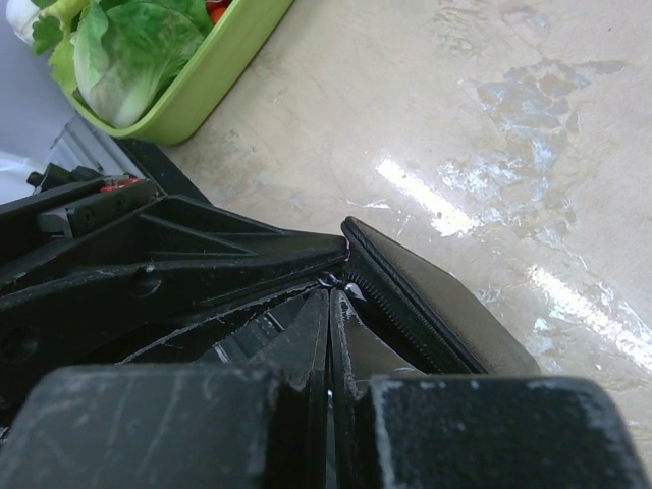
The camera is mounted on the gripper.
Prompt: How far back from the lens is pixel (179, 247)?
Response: 150 millimeters.

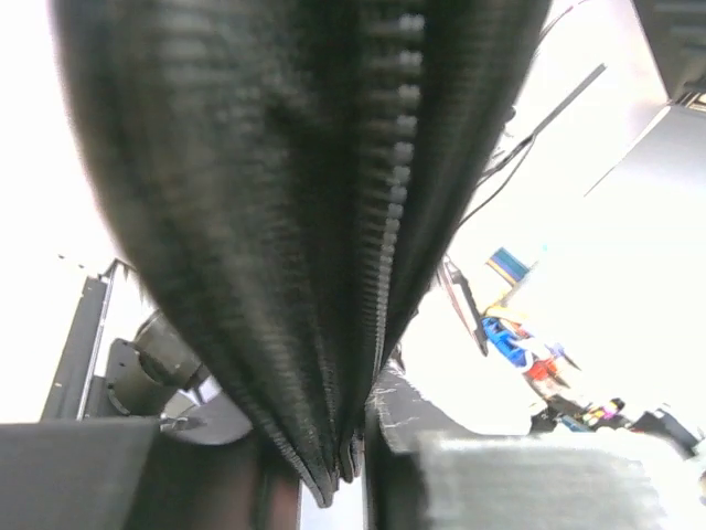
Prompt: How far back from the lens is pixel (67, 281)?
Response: 590 millimeters.

